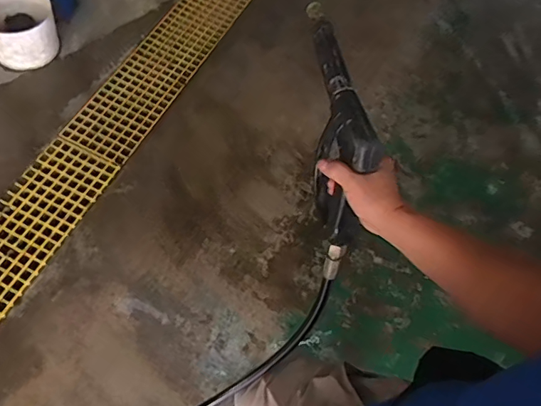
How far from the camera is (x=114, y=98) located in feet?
6.04

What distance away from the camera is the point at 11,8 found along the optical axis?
1.81 m

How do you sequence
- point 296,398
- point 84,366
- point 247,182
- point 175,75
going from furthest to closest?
point 175,75, point 247,182, point 84,366, point 296,398

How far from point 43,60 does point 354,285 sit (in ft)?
4.90

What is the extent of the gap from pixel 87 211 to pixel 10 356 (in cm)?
50.4

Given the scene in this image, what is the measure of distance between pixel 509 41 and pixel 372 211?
7.539 ft

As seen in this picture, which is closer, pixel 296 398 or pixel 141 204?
pixel 296 398

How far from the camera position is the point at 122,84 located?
73.78 inches

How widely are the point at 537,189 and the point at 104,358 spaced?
1.76 meters

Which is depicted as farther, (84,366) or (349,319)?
(349,319)

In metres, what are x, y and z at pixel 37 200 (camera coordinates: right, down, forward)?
(-0.804, -0.009, 1.597)

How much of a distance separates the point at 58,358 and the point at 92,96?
39.20 inches

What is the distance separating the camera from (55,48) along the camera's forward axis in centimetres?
187.6

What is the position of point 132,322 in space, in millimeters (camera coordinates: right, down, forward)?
(-431, 371, 1457)

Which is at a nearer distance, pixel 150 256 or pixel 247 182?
pixel 150 256

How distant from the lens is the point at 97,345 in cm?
141.0

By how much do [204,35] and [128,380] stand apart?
1490 mm

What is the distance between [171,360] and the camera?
1.39 m

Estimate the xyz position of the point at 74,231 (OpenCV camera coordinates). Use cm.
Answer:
(-65.8, 9.4, 155.9)

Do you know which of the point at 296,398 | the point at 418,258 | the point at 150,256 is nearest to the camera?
the point at 418,258

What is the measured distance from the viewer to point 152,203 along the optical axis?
5.531 feet

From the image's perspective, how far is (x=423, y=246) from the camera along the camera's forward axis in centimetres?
54.9

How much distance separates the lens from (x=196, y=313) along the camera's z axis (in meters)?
1.49
